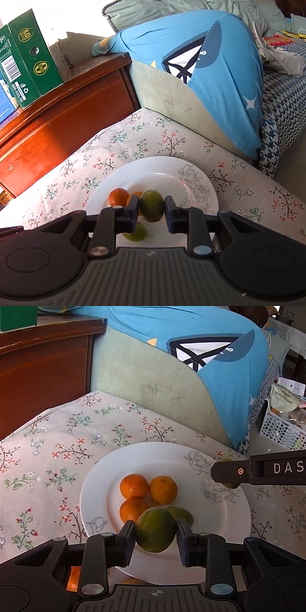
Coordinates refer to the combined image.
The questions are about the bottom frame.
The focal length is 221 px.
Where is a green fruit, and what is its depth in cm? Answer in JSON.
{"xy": [155, 528], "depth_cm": 14.1}
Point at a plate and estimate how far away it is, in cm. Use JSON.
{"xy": [222, 521], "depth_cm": 25.3}
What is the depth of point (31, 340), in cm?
23.8
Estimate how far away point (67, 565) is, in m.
0.084
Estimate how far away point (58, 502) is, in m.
0.240
